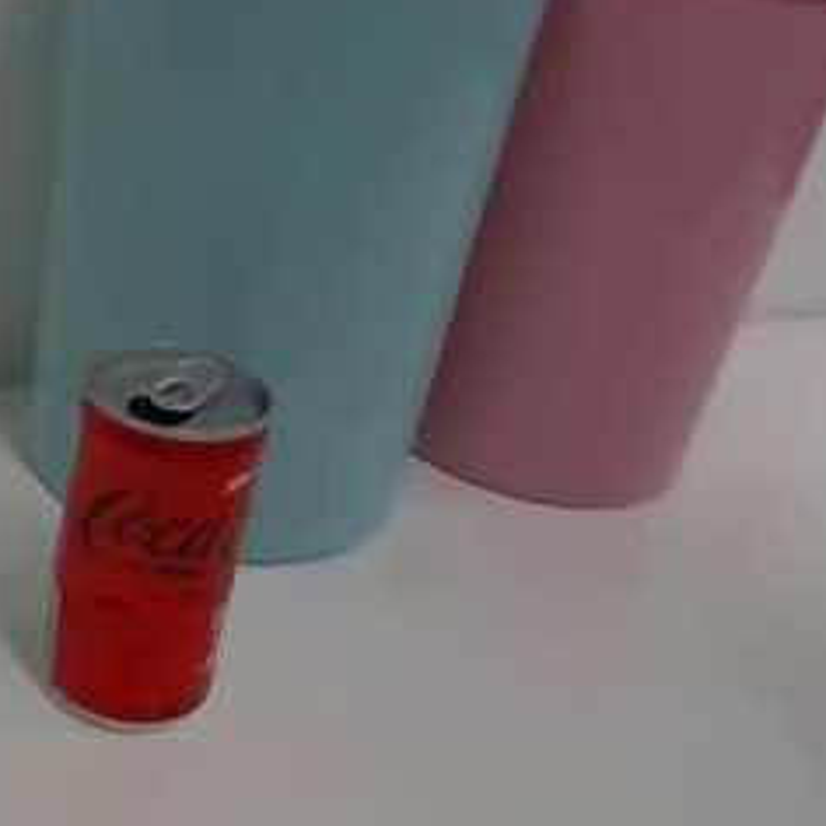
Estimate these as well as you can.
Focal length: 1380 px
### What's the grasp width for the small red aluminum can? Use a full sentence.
The width across the small red aluminum can works out to 5.1 cm.

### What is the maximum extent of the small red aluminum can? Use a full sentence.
The maximum extent of the small red aluminum can is roughly 10.9 cm.

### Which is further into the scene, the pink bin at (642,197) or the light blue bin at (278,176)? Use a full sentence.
Comparing how far the pink bin at (642,197) and the light blue bin at (278,176) are from the camera, the farther is the pink bin.

